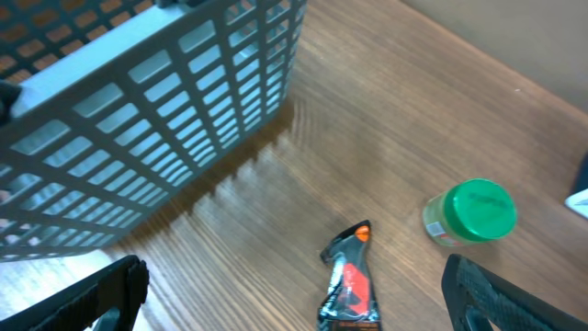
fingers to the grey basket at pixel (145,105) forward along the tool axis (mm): 132
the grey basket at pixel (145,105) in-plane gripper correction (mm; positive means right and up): (-103, 20)
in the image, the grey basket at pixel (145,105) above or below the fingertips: above
